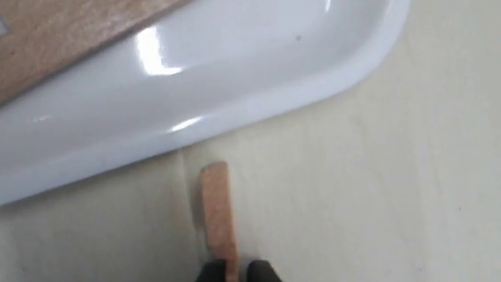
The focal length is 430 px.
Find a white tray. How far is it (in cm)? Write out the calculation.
Pixel: (224, 65)
Edges: (147, 29), (185, 145)
Size in pixels = √((185 − 147)² + (145 − 29)²) = 122 px
True size ≈ 3.2 cm
Distance from the camera = focal length × true size / size in pixels = 430 × 3.2 / 122 = 11.3 cm
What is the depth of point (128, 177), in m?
0.118
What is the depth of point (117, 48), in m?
0.112
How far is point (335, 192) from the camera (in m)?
0.129
